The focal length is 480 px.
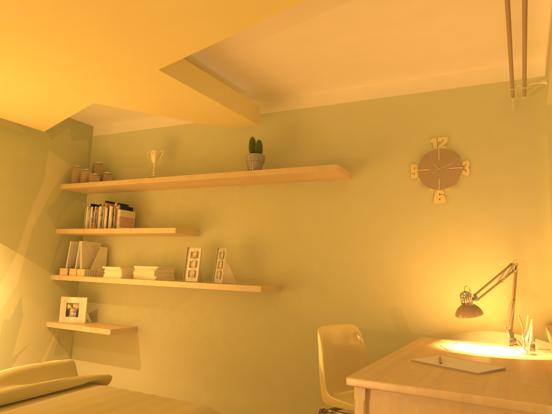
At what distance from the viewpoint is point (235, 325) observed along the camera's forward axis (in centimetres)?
360

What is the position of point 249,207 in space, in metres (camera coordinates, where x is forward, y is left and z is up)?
(3.69, 0.21, -0.01)

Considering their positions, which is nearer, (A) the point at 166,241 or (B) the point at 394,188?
(B) the point at 394,188

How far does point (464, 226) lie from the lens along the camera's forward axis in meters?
2.96

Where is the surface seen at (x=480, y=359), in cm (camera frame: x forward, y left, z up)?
(214, -92, -68)

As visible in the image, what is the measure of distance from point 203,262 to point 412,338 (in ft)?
5.55

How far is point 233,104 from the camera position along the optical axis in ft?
10.8

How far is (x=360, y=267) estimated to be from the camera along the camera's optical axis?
3222 mm

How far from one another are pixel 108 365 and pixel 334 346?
7.72 ft

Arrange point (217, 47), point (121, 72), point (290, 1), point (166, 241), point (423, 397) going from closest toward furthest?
point (423, 397) < point (290, 1) < point (121, 72) < point (217, 47) < point (166, 241)

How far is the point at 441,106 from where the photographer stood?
3.12m

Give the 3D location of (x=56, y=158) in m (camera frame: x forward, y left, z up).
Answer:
(4.24, 1.94, 0.43)

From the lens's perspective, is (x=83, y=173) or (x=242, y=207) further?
(x=83, y=173)

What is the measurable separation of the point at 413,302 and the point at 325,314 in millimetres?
604

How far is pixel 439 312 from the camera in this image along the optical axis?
2.95m

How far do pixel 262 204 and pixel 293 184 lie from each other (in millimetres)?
294

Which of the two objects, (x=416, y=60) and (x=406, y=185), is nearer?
(x=416, y=60)

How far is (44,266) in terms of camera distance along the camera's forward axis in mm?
4102

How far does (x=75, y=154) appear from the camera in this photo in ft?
14.5

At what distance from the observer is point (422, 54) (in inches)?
113

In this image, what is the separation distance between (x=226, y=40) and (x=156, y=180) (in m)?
1.40

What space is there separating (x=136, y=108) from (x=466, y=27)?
6.99 ft

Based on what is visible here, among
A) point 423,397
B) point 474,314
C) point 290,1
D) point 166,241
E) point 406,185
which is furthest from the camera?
point 166,241
